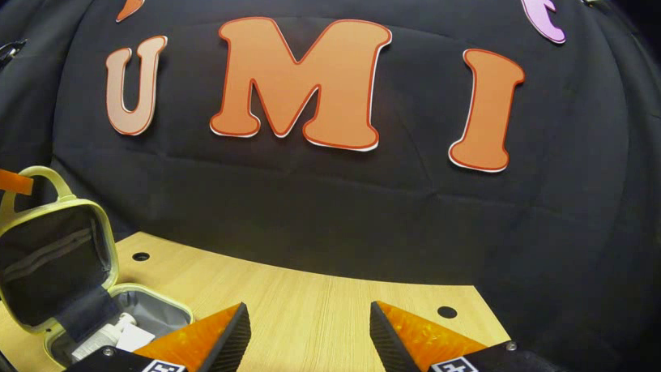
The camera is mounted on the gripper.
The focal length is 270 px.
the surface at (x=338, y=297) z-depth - 0.542m
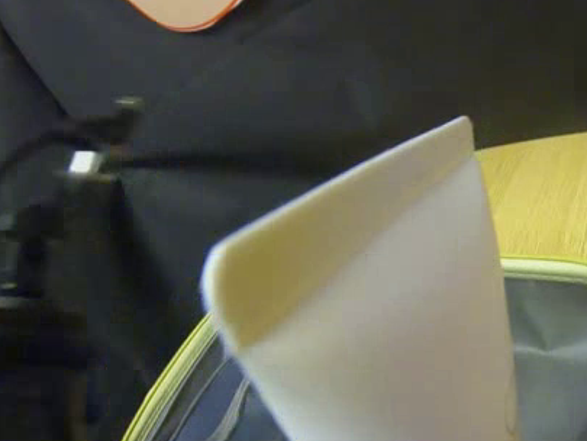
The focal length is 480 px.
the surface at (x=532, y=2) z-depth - 0.359m
